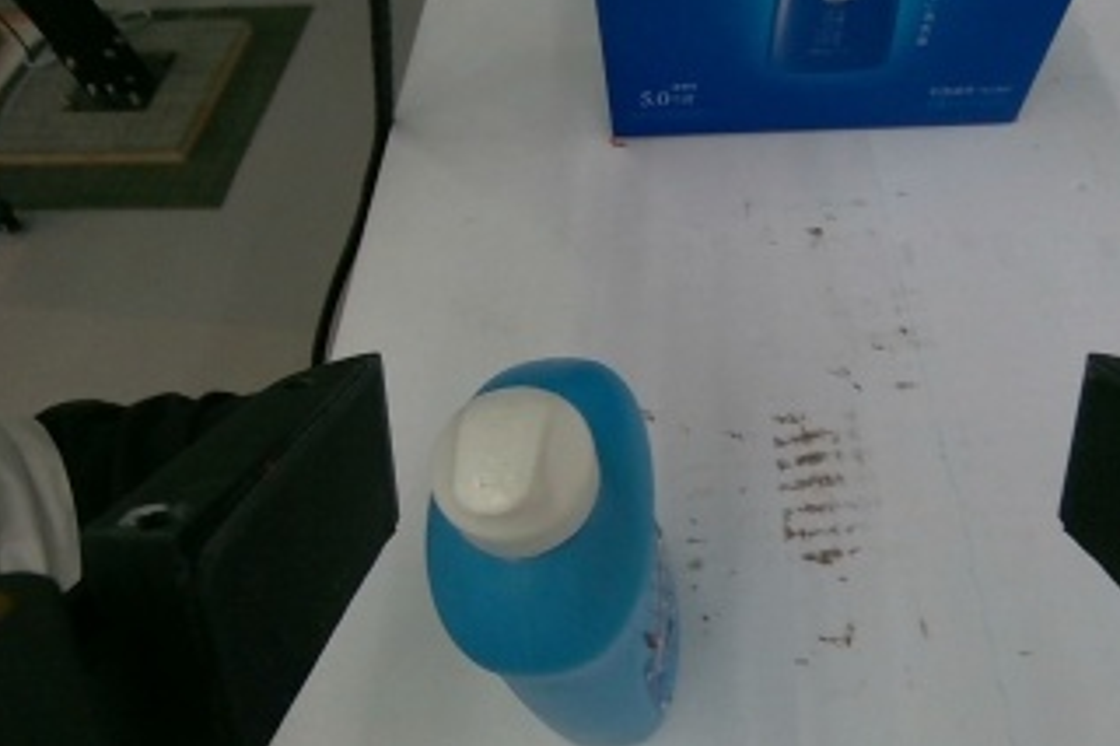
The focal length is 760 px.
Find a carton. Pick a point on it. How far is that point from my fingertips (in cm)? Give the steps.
Where the fingertips would meet: at (720, 387), depth ≈ 11.2 cm
Carton: at (838, 19), depth ≈ 39.7 cm
Forward = object depth − fingertip depth = 39.7 − 11.2 = 28.5 cm
Right of the fingertips ≈ 8.4 cm
Down from the fingertips ≈ -17.6 cm
Total distance = √(forward² + right² + down²) = √(28.5² + 8.4² + (-17.6)²) = 34.5 cm
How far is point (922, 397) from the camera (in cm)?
36.2
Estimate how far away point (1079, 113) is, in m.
0.46
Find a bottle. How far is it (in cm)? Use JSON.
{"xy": [568, 621], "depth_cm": 17.0}
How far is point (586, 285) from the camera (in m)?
0.41
